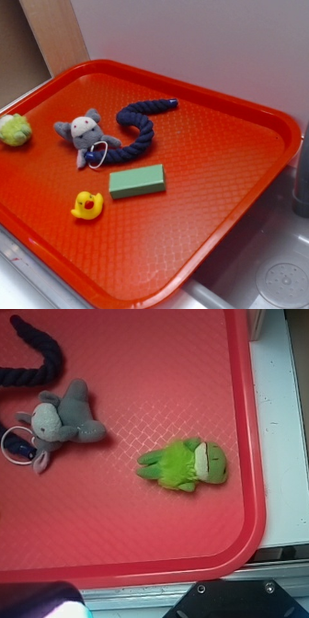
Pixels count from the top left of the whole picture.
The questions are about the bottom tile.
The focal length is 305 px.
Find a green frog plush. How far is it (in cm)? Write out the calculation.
Location: (185, 463)
Opposite edges: (142, 478), (225, 454)
Size in the image = √((225 - 142)² + (478 - 454)²) = 86 px
Physical size ≈ 7.6 cm
Distance = focal length · physical size / size in the image = 305 · 7.6 / 86 = 27.0 cm
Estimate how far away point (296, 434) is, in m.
0.29
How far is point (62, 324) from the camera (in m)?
0.30
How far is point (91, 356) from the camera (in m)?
0.30
